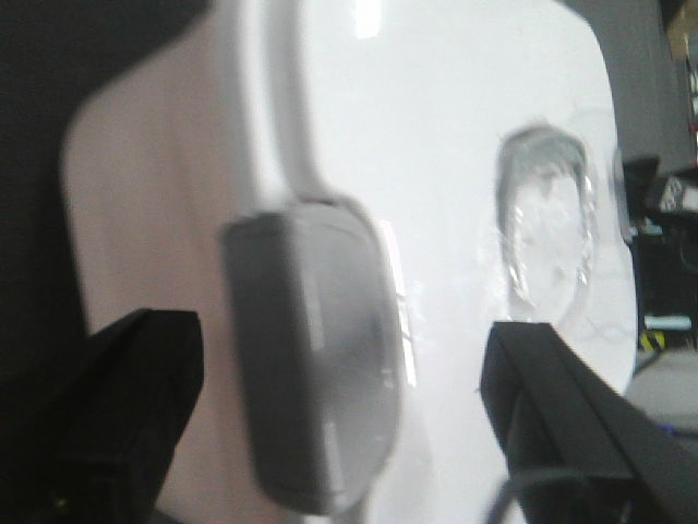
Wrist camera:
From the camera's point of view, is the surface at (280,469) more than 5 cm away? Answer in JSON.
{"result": true}

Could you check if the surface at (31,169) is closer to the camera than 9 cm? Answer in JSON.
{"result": false}

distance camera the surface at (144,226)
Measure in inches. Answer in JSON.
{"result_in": 6.7}

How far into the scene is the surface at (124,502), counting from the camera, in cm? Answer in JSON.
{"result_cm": 7.4}

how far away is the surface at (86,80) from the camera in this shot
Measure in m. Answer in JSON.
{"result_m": 0.237}

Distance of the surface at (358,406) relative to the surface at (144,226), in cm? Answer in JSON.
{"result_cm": 9.4}

